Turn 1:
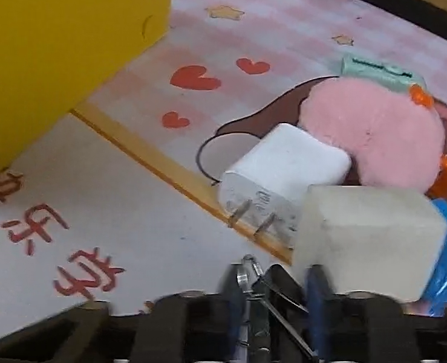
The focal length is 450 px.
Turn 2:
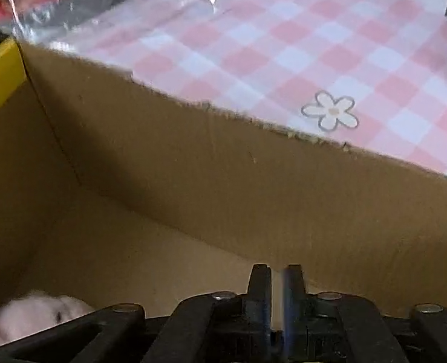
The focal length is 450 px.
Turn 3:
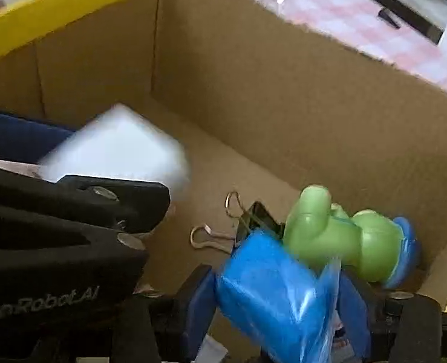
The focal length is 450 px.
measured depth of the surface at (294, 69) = 9.3 inches
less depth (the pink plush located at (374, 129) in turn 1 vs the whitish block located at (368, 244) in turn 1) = The whitish block
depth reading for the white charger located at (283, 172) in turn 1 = 7.8 inches
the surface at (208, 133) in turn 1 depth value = 10.0 inches
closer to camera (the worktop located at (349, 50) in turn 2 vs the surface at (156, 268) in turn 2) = The surface at (156, 268) in turn 2
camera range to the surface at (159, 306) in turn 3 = 3.8 inches
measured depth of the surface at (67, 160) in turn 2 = 9.9 inches
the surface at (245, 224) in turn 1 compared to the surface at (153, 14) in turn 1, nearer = The surface at (245, 224) in turn 1
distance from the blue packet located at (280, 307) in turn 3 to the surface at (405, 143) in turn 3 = 5.3 inches
